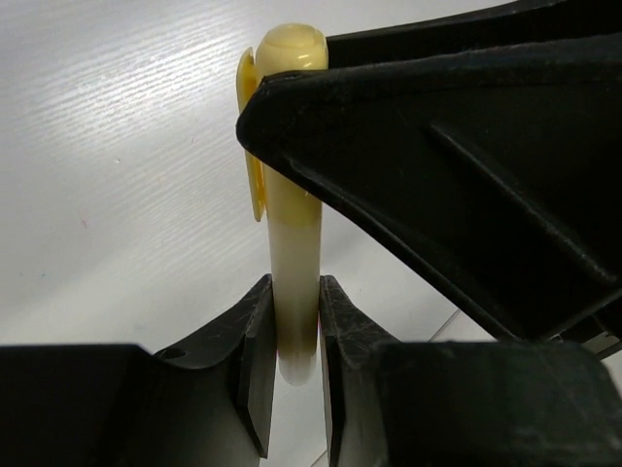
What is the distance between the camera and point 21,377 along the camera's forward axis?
3.3 centimetres

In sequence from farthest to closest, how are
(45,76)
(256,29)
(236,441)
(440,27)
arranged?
(256,29), (45,76), (440,27), (236,441)

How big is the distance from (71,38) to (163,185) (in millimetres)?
101

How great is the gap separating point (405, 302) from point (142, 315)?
231 mm

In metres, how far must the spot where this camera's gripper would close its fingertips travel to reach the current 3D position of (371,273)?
0.202

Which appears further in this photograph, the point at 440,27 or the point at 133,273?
the point at 133,273

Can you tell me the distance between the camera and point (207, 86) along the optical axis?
268mm

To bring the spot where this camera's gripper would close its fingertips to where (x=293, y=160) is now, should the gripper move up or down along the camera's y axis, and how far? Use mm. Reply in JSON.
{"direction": "up", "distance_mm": 32}

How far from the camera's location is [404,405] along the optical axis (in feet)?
0.103

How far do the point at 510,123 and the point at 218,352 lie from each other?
0.231 feet

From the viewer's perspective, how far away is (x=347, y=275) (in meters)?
0.329

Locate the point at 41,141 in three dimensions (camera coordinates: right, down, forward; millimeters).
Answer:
(-160, -57, 221)

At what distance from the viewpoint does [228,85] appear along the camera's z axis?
0.905 feet

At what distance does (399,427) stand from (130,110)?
10.49 inches

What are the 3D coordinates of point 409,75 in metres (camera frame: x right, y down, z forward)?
(0.017, -0.030, 0.069)

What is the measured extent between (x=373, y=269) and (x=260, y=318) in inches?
9.99

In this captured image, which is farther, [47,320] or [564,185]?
[47,320]

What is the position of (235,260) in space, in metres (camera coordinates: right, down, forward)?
(-0.057, 0.016, 0.280)

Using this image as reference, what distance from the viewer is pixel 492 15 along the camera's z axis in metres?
0.095

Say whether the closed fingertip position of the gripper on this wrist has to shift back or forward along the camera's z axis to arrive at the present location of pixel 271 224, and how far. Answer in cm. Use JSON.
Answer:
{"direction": "back", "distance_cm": 5.1}

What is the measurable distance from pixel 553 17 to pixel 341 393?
10.6 centimetres

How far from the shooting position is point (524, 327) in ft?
0.294

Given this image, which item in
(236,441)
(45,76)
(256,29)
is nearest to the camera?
(236,441)

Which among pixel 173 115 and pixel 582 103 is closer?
pixel 582 103

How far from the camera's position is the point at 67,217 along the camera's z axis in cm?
22.8

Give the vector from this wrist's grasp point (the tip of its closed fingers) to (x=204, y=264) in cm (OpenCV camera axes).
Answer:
(-7.1, 0.2, 11.9)

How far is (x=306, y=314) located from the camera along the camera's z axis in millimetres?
116
